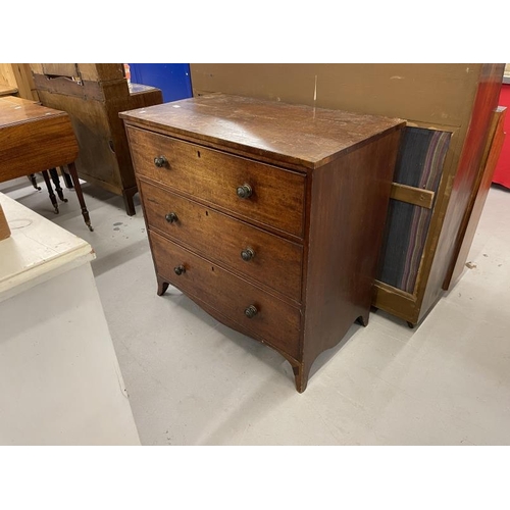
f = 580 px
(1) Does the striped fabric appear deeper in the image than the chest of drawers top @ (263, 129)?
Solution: yep
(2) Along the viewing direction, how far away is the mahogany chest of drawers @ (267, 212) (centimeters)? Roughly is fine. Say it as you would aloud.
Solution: two hundred one centimetres
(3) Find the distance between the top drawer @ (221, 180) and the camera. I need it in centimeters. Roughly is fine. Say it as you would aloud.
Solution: two hundred eleven centimetres
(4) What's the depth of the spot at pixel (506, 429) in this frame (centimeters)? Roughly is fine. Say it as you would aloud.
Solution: two hundred eighteen centimetres
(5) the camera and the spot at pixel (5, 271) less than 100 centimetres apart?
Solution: nope
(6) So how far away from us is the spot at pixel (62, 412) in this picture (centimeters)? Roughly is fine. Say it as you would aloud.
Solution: one hundred sixty-six centimetres
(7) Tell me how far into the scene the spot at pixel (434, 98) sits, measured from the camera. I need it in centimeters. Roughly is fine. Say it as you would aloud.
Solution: two hundred twelve centimetres
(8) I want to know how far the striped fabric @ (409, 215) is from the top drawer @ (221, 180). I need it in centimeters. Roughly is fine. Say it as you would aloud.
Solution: eighty-three centimetres
